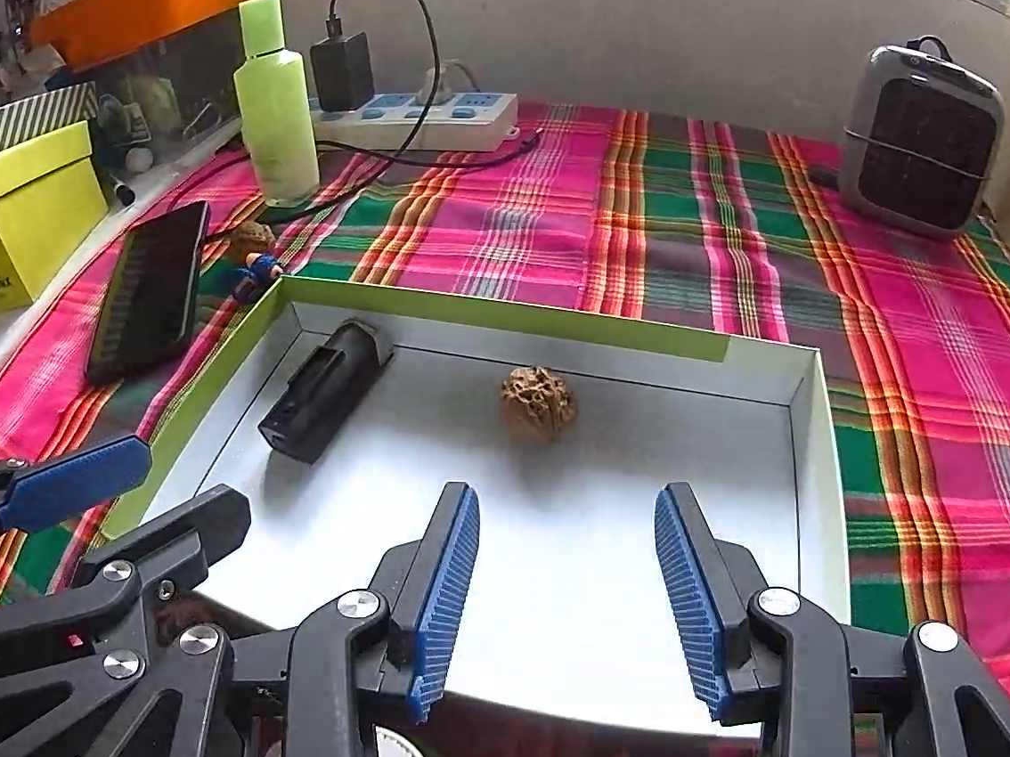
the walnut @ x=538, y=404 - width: 0.027 m.
